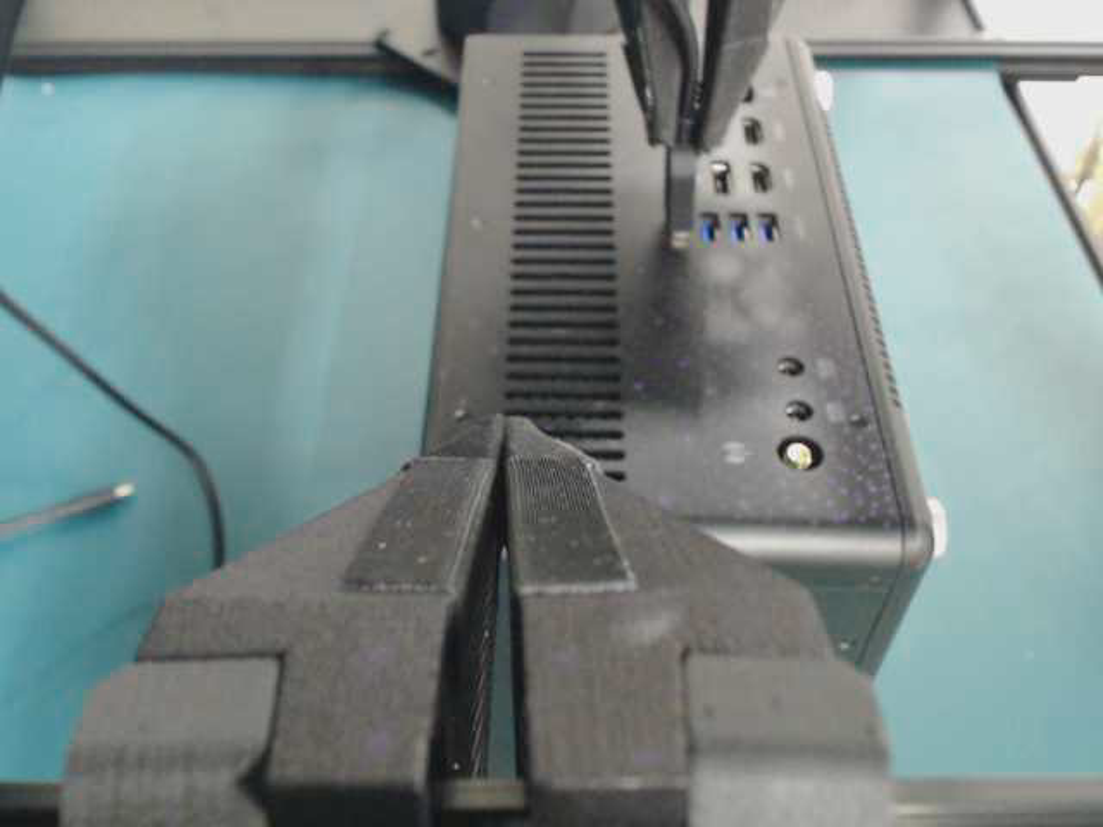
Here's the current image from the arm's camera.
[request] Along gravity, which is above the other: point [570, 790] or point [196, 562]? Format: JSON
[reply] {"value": "point [570, 790]"}
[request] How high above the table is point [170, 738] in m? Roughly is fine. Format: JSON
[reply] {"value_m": 0.33}
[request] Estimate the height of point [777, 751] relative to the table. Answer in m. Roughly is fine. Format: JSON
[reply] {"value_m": 0.33}
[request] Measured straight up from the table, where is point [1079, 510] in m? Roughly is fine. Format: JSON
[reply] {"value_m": 0.00}
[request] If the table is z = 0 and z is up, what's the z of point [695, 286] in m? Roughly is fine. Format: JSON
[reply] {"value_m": 0.19}
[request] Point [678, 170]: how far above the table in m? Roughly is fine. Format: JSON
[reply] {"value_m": 0.21}
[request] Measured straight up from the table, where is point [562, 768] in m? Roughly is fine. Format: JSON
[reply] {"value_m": 0.33}
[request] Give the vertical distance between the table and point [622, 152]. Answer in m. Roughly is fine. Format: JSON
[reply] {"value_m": 0.19}
